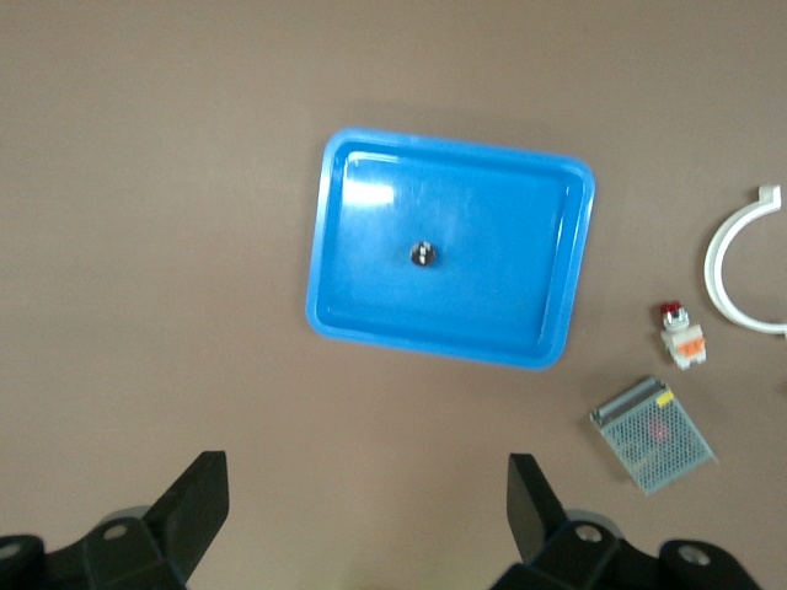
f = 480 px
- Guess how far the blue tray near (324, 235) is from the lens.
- 59.5 cm
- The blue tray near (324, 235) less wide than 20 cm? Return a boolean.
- False
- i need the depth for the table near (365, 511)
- 67.9 cm
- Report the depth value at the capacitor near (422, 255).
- 57.5 cm
